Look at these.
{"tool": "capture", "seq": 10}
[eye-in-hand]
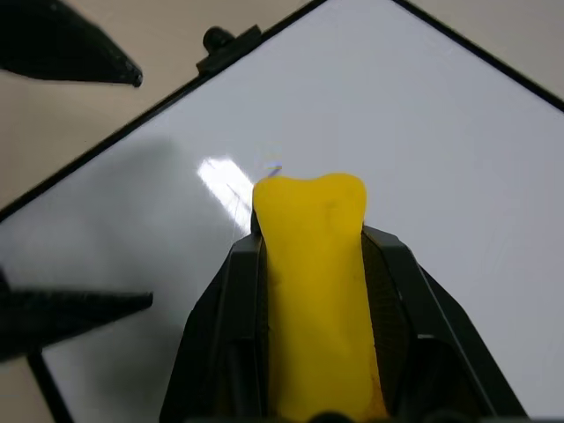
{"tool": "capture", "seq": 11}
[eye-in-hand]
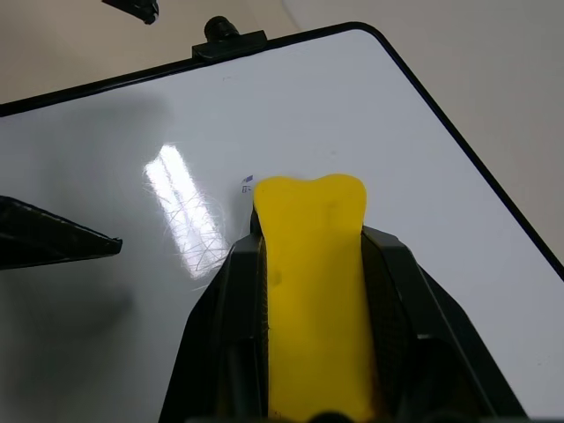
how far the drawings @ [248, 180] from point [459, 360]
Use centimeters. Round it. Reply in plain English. About 8 cm, straight-line.
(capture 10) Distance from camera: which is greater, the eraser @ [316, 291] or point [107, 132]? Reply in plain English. I'd go with point [107, 132].
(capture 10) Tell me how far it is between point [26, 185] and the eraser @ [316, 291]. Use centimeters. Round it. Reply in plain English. I'd say 11 cm.
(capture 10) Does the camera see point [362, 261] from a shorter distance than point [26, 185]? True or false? true
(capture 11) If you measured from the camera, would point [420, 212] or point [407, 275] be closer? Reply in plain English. Point [407, 275], by the look of it.
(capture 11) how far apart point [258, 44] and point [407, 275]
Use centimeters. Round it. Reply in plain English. Around 11 cm, point to point.
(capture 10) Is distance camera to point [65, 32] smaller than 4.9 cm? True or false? false
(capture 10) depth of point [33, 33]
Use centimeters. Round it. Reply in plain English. 9 cm from the camera.
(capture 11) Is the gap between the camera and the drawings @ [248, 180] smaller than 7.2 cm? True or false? false
